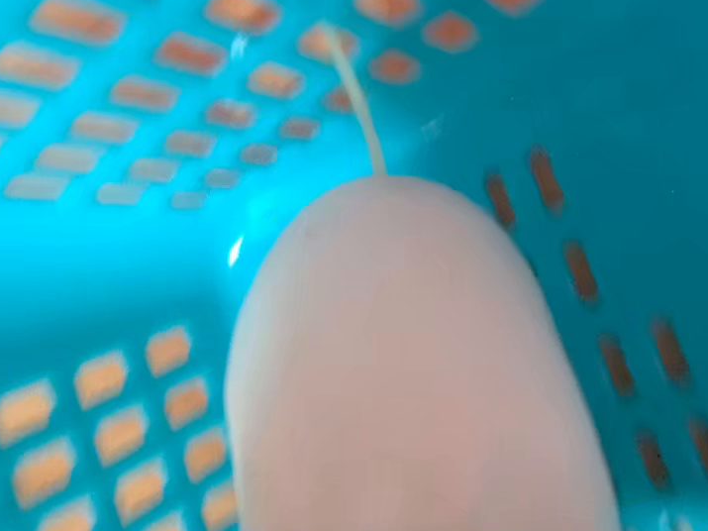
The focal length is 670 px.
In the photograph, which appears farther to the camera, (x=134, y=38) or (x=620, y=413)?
(x=620, y=413)

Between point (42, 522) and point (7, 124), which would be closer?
point (7, 124)

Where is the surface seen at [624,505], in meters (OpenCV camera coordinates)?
(0.046, 0.038, 0.110)

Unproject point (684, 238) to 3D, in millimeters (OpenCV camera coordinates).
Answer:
(49, -4, 94)

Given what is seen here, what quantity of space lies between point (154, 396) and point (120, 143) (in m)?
0.063

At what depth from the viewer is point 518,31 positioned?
0.303 feet

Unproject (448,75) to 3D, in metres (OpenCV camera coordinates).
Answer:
(0.015, -0.028, 0.102)

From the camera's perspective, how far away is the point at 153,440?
5.92 inches

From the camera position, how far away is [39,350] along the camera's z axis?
0.140 metres

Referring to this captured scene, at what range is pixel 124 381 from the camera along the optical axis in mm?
148

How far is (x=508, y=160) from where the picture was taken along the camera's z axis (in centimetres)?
10.8

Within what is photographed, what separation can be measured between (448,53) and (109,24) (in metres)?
0.045

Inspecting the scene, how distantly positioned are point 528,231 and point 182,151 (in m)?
0.058

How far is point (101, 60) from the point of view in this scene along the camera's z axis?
83 millimetres

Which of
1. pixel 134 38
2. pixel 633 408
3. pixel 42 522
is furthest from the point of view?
pixel 42 522

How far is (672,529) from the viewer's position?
0.346ft

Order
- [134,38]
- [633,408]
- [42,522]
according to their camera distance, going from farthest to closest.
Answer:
[42,522], [633,408], [134,38]

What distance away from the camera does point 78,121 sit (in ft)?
0.317

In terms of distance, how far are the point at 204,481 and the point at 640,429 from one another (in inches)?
3.69

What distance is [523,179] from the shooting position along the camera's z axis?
108mm

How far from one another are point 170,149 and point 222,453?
73mm

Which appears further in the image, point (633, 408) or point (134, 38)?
point (633, 408)

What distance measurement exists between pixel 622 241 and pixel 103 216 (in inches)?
3.66
